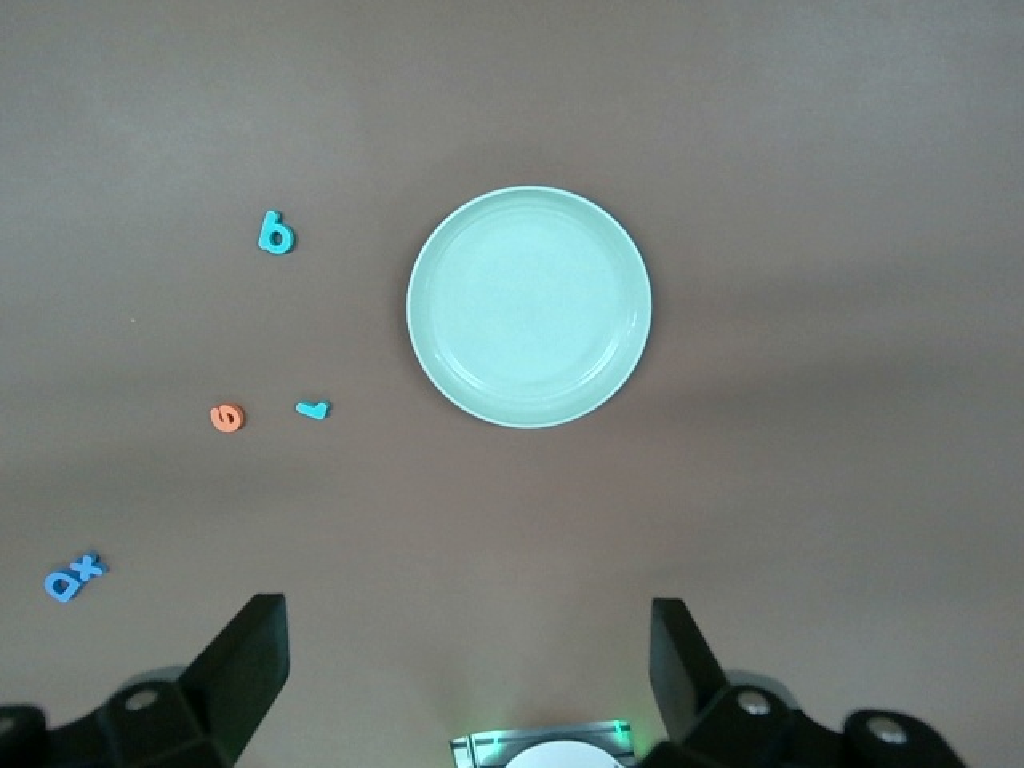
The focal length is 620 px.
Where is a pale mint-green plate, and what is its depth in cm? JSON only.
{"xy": [528, 308], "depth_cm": 52.4}
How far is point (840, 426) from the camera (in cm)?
56.0
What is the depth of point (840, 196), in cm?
49.9
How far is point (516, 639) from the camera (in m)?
0.629
